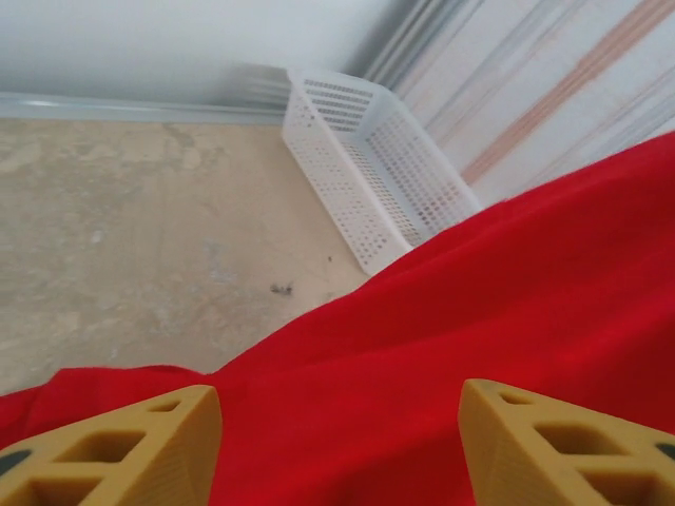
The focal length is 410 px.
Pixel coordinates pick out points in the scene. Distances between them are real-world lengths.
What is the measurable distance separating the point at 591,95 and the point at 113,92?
0.669 meters

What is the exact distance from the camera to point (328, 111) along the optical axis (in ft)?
2.286

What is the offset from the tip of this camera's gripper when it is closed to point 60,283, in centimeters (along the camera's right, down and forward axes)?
(-23.2, -0.6, 25.2)

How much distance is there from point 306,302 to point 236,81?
41.0 cm

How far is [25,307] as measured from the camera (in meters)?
0.321

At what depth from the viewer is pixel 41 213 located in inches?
14.59

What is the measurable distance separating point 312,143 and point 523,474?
552mm

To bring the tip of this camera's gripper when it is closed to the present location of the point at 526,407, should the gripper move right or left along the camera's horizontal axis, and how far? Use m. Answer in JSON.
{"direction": "right", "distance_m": 0.035}

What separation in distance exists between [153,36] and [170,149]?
158 millimetres

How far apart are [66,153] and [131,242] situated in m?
0.122

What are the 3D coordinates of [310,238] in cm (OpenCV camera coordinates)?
(-3.1, -1.6, 55.7)

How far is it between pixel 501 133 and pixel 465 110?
7.4 centimetres

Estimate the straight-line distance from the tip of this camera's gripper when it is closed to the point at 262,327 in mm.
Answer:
351

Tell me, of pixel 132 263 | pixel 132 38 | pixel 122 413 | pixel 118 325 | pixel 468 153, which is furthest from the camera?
pixel 468 153

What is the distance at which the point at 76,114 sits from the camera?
457 millimetres

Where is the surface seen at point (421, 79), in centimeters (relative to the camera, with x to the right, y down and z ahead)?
(15.7, -30.4, 72.9)

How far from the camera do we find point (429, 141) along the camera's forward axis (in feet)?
2.344

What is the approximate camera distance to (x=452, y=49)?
0.683 meters

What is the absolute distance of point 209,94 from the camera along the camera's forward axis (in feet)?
2.191

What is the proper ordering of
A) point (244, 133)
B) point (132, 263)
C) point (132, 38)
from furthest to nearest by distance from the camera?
point (244, 133) → point (132, 38) → point (132, 263)

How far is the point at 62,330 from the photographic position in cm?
32.6

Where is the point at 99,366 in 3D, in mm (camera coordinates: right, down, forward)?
(-187, 93, 326)

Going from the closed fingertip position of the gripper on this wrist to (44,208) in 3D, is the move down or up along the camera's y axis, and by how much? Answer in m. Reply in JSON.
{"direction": "up", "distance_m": 0.073}

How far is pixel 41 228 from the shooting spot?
363 mm

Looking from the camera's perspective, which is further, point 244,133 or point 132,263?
point 244,133

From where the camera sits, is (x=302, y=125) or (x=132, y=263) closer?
(x=132, y=263)

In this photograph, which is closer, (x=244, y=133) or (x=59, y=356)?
(x=59, y=356)
